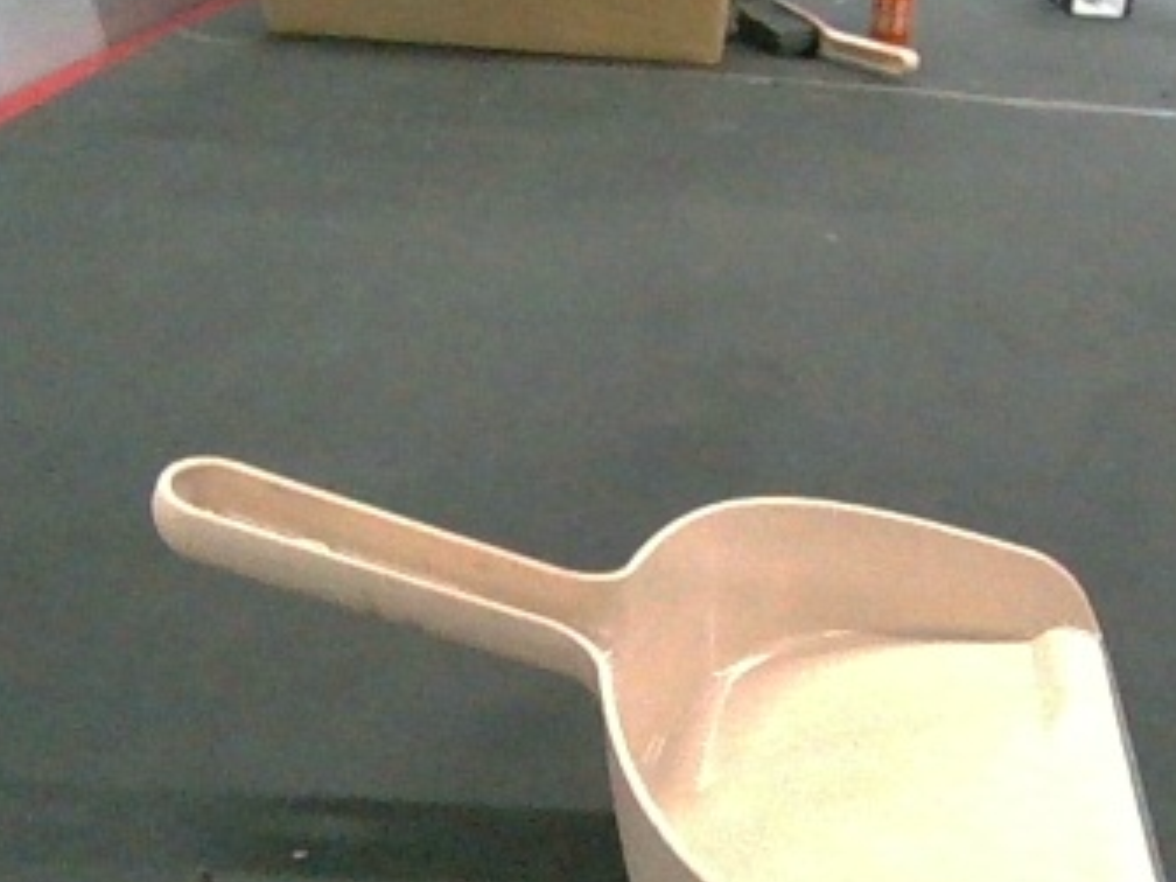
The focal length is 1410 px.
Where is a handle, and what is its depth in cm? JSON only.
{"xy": [243, 519], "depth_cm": 38.9}
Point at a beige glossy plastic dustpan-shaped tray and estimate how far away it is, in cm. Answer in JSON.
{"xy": [887, 841], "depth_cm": 41.7}
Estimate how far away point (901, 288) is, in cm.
87.3
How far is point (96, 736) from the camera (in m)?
0.441
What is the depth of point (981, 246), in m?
0.964
